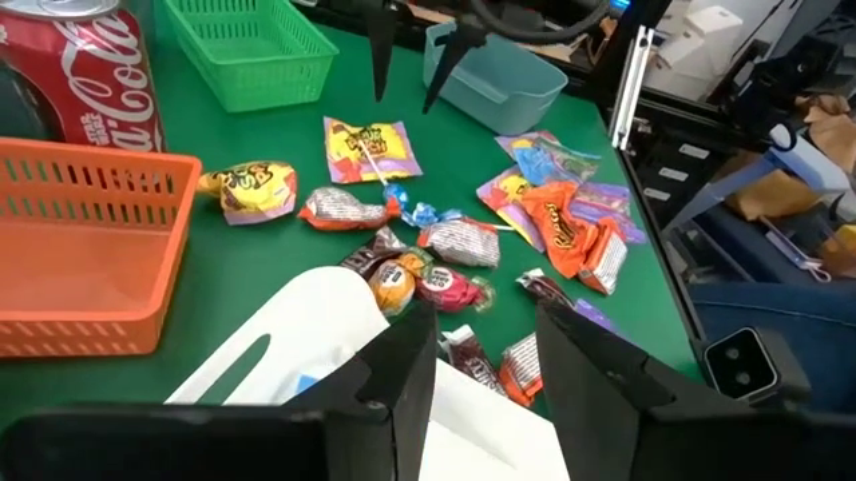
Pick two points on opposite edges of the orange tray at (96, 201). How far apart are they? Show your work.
True size ≈ 11.4 cm
Edge pixels: (100, 147), (100, 354)
Size in the image = 354 - 147 = 207 px
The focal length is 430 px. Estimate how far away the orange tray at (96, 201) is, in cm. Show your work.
Depth = focal length × true size / size in the image = 430 × 11.4 / 207 = 23.7 cm
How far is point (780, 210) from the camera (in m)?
1.041
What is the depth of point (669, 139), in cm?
62.7
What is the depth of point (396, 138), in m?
0.406
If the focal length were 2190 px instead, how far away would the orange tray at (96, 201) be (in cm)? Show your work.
Depth = focal length × true size / size in the image = 2190 × 11.4 / 207 = 120.6 cm
